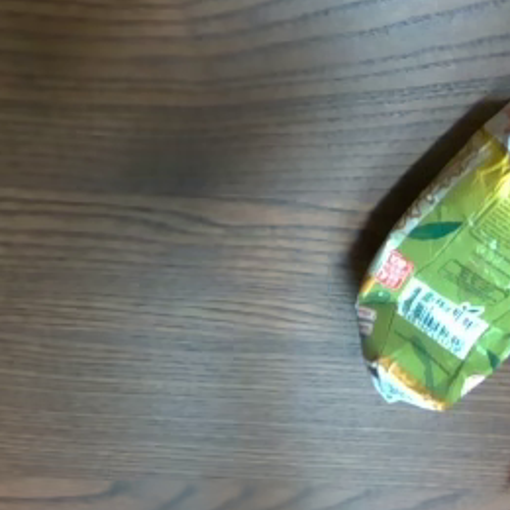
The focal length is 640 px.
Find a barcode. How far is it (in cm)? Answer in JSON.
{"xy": [450, 322], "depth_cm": 26.2}
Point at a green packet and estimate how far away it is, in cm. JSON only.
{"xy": [489, 240], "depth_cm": 24.4}
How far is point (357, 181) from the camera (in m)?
0.29
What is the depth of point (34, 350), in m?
0.31
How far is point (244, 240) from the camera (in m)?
0.29
